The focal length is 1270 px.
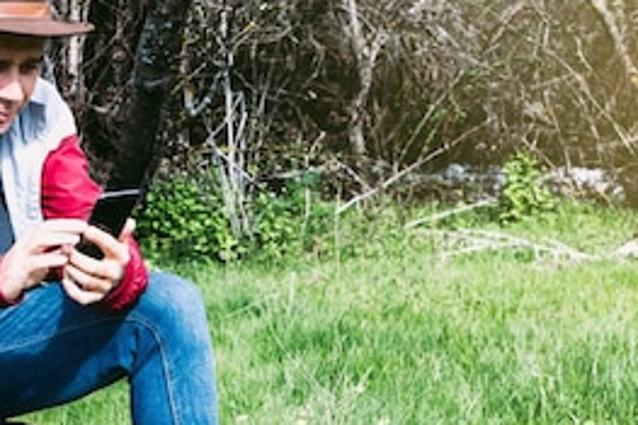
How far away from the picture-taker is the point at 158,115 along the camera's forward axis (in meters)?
5.08

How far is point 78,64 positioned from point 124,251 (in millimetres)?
7153

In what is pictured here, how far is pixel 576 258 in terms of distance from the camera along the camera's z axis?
7441 millimetres

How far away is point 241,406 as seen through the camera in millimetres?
4693

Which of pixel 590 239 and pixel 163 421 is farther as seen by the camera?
pixel 590 239

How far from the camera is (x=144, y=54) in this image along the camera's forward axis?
4.99 meters

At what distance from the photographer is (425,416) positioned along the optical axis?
4472 millimetres

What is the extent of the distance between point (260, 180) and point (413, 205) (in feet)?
4.12

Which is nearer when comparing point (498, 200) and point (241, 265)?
point (241, 265)

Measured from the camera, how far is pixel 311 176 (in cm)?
988

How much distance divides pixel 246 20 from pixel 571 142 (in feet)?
9.88

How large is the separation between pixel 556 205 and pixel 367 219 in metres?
1.59

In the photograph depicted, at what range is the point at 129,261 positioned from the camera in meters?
2.74

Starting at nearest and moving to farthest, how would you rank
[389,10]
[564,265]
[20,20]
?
[20,20]
[564,265]
[389,10]

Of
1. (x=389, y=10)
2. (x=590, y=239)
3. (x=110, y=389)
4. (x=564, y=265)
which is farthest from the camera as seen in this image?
(x=389, y=10)

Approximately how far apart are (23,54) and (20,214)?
1.40ft

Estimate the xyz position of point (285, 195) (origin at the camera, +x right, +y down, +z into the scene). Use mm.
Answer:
(-271, -134, 10022)

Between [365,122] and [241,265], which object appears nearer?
[241,265]

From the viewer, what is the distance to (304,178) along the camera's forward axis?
10.1m

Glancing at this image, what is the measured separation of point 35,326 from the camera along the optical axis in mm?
2815

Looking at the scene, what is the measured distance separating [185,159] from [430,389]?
571 cm

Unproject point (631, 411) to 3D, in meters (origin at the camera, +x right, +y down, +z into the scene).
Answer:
(1.11, 0.71, 4.56)

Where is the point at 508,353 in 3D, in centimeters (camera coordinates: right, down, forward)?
(75, 56, 508)
